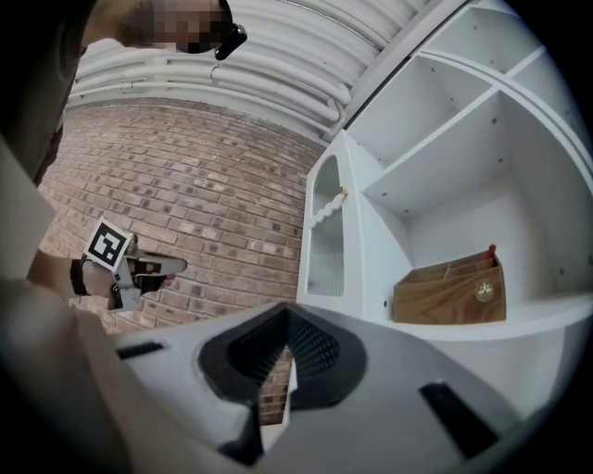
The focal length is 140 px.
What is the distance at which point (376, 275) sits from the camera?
26.4 centimetres

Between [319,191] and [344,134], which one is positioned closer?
[344,134]

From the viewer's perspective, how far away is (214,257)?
52.0 centimetres

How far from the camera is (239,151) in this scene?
72.5 cm

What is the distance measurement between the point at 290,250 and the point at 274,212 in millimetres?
206

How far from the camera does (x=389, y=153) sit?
1.567 ft

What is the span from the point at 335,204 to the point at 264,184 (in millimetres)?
461

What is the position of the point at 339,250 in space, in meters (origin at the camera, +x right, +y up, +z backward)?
(0.127, -0.037, -0.357)

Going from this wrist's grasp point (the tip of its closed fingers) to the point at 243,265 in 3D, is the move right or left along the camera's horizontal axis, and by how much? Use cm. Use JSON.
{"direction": "left", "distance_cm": 19.2}

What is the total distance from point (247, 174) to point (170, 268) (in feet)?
2.065

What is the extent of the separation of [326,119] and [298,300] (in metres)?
1.265

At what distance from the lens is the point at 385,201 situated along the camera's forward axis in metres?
0.339

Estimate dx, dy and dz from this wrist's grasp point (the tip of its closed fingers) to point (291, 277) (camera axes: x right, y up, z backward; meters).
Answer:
(0.008, -0.134, -0.519)

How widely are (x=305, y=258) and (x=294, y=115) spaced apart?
1.052 m

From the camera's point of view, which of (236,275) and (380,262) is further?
(236,275)

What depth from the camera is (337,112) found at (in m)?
0.804

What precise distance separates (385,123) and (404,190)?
31.6 cm

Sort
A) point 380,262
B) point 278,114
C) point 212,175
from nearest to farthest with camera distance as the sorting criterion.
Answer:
point 380,262 → point 212,175 → point 278,114

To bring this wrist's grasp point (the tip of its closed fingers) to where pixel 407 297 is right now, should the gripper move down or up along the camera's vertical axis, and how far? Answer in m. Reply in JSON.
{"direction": "down", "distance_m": 0.057}

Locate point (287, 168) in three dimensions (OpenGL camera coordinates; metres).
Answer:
(-0.022, 0.424, -0.827)

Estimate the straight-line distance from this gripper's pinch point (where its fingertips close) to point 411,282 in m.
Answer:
0.249

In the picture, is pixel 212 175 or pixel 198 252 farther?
pixel 212 175

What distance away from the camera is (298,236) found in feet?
2.319

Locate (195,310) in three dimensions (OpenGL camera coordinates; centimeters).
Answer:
(-36.1, -27.9, -42.9)

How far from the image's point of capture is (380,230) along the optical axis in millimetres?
314

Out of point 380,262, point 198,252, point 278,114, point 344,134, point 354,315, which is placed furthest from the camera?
point 278,114

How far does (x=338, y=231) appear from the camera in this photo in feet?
1.257
